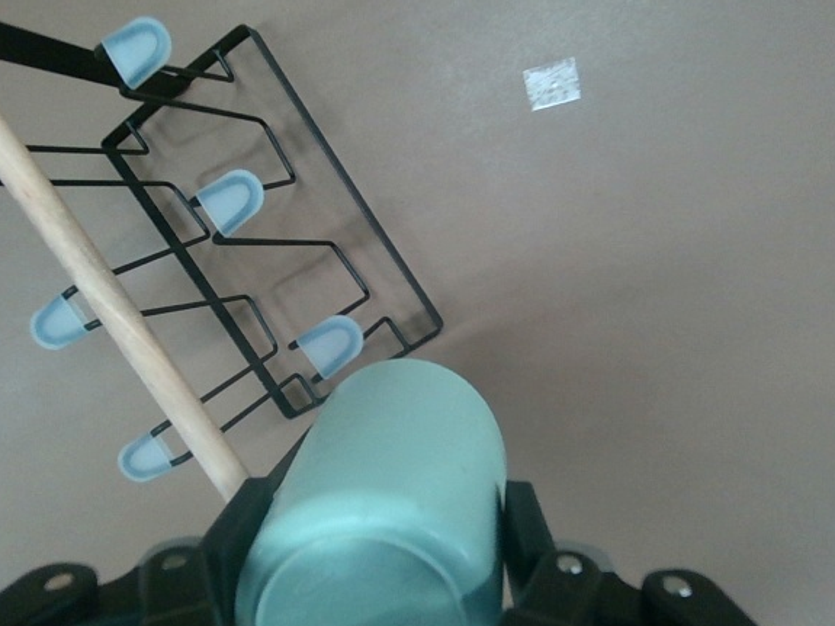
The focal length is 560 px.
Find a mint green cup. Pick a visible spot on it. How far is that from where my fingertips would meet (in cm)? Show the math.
Where the fingertips would meet: pixel (392, 506), depth ≈ 16.4 cm
Mint green cup: pixel (375, 552), depth ≈ 11.2 cm
Forward = object depth − fingertip depth = 11.2 − 16.4 = -5.2 cm
Right of the fingertips ≈ 0.0 cm
Down from the fingertips ≈ -0.9 cm
Distance = √(forward² + right² + down²) = √((-5.2)² + 0.0² + (-0.9)²) = 5.3 cm
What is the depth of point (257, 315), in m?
0.39
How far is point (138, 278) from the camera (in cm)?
40.3
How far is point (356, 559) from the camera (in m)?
0.11
